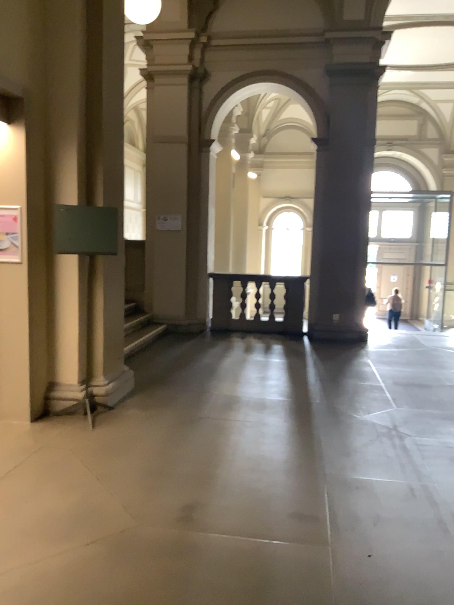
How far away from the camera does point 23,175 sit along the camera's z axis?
4152mm

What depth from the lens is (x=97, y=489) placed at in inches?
122

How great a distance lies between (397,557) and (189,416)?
7.40 ft

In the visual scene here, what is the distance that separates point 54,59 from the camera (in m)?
4.19

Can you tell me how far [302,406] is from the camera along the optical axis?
4750mm

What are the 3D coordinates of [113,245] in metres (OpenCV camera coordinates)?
(-1.01, -0.45, 4.54)

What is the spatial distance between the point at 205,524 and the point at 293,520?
1.61 feet

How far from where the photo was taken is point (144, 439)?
389cm

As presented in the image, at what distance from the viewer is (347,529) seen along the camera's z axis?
2.76 meters

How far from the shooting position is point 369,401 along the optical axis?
4.90m

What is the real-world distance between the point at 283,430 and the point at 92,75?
342cm

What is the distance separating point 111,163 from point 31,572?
3.48 metres

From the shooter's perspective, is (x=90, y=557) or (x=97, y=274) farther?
(x=97, y=274)

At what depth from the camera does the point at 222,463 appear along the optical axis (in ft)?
11.5

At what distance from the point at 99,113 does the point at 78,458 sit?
2.93m

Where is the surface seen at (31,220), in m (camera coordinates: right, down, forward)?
(-1.62, -0.63, 4.22)

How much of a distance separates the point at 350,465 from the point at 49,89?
3.78 m

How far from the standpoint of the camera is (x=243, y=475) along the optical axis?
3.35 metres

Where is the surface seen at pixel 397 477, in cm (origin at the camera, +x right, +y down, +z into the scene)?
(114, 121, 337)
